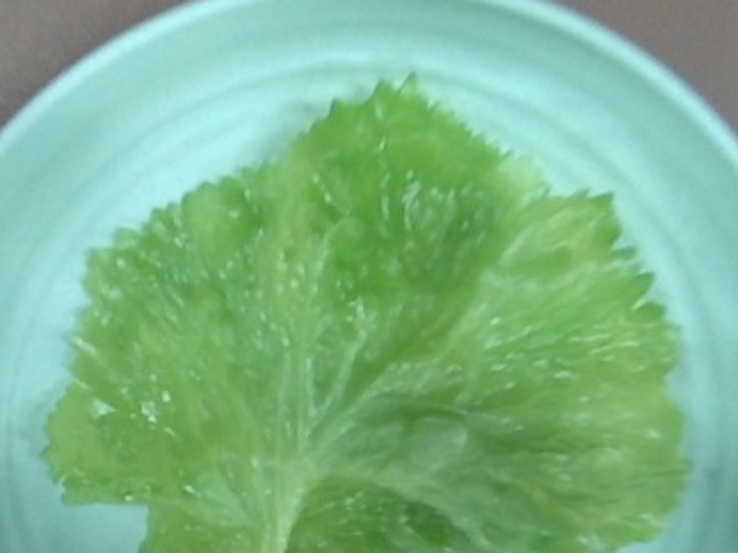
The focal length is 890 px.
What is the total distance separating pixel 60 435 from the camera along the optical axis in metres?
0.182

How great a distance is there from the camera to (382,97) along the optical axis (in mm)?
188

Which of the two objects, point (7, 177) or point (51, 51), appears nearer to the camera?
point (7, 177)

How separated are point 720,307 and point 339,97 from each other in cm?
9.3

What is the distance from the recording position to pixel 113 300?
0.615 ft

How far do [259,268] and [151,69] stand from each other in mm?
44

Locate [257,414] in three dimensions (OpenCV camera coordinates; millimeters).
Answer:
(-24, 29, 184)

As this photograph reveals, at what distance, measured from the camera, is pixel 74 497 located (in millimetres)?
179

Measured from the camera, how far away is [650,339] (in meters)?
0.186

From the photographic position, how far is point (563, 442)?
0.596 feet

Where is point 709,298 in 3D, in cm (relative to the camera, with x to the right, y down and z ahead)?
(7.3, 0.5, 19.8)

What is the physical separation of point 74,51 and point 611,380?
133 millimetres

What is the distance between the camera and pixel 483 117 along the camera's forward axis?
192 millimetres

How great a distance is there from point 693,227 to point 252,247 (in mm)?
92

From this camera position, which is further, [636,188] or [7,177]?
[636,188]

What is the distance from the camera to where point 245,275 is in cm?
18.8

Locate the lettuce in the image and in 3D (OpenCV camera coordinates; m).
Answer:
(373, 382), at (0.001, 0.022, 0.184)
